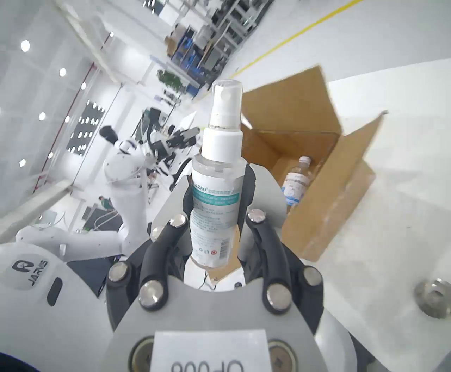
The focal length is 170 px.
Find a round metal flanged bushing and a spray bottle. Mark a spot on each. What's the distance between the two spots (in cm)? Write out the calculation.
Round metal flanged bushing: pixel (118, 271), depth ~ 6.9 cm
Spray bottle: pixel (220, 167), depth ~ 10.8 cm
Offset across the image ~ 6.3 cm
Depth offset = 10.8 - 6.9 = 3.9 cm
Distance = sqrt(offset across the image**2 + depth offset**2) = sqrt(6.3**2 + 3.9**2) = 7.4 cm
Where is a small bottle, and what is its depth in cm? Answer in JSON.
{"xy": [296, 182], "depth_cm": 41.8}
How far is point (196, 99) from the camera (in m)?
6.075
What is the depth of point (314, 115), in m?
0.292
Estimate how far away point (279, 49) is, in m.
2.484
